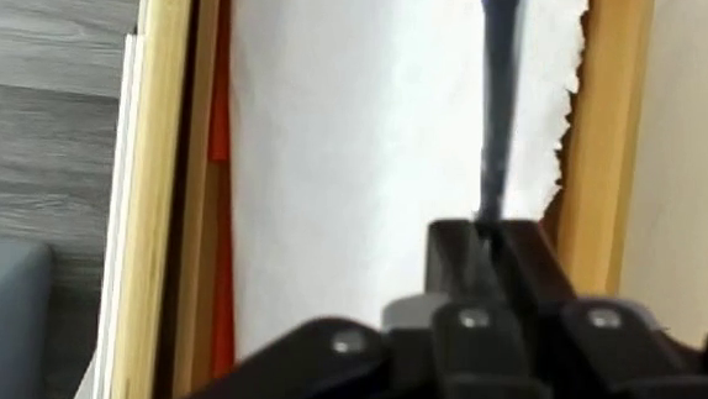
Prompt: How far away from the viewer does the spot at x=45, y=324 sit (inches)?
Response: Approximately 41.0 inches.

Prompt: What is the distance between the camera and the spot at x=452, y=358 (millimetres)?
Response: It's roughly 118 millimetres from the lens.

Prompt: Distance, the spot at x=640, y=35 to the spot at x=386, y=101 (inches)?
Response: They're about 3.7 inches apart.

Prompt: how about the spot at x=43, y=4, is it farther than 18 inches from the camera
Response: Yep

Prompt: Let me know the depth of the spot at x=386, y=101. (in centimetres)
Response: I'd estimate 34.9 centimetres.

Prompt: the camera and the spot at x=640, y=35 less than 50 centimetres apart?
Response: Yep

